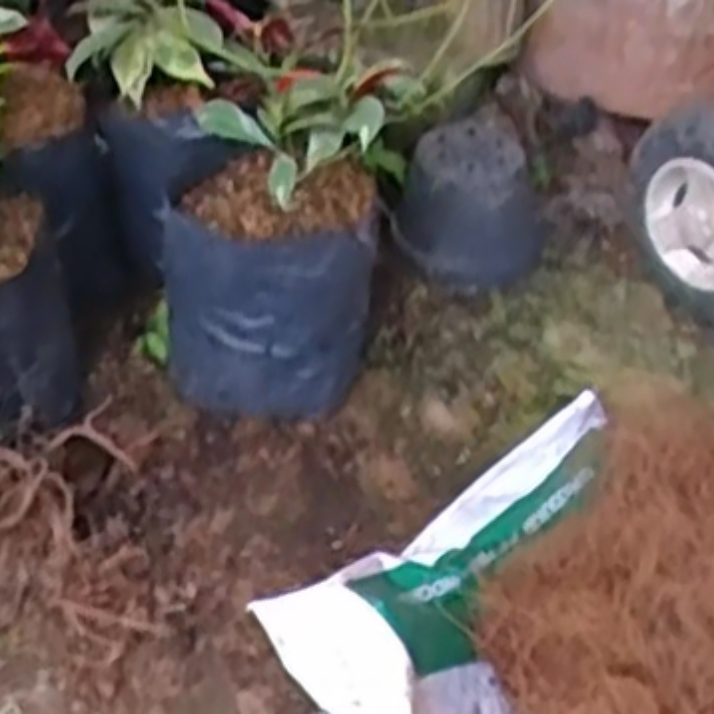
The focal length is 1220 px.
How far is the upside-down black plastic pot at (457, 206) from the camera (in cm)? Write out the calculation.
Edge pixels: (481, 107), (480, 287)
Physical size ≈ 15.7 cm
Size in the image = √((481 − 480)² + (287 − 107)²) = 180 px
Distance = focal length × physical size ÷ size in the image = 1220 × 15.7 ÷ 180 = 106.4 cm
